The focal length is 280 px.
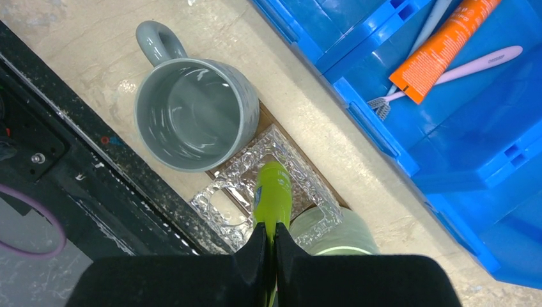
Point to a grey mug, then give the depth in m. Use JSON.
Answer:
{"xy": [188, 115], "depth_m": 0.294}

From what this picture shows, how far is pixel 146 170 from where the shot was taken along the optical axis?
0.355m

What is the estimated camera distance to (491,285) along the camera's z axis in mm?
376

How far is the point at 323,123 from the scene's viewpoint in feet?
1.093

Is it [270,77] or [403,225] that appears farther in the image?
[403,225]

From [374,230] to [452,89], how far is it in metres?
0.195

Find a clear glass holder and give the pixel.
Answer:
(224,199)

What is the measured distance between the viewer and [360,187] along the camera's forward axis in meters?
0.349

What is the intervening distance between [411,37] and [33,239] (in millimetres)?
533

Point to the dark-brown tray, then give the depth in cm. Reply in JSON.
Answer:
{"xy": [266, 115], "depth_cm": 30.7}

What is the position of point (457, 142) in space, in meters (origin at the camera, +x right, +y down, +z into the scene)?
(0.183, -0.015, 0.276)

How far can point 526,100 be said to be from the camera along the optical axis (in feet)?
0.822

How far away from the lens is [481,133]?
0.851ft

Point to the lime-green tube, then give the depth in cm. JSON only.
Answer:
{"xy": [271, 192], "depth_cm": 18.0}

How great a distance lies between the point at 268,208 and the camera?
15.8 cm

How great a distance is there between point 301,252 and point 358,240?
0.177 metres

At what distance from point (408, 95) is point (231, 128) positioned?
200 mm

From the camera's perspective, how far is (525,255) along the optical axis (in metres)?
0.297

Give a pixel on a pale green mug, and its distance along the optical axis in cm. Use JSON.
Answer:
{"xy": [332, 234], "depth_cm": 25.6}

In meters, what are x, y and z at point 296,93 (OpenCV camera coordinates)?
(0.024, -0.074, 0.326)

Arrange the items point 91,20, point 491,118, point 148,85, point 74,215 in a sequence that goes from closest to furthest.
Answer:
point 148,85, point 491,118, point 91,20, point 74,215

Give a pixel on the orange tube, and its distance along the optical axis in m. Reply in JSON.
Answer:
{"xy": [441, 48], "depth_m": 0.288}

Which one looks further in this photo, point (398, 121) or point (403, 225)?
point (403, 225)
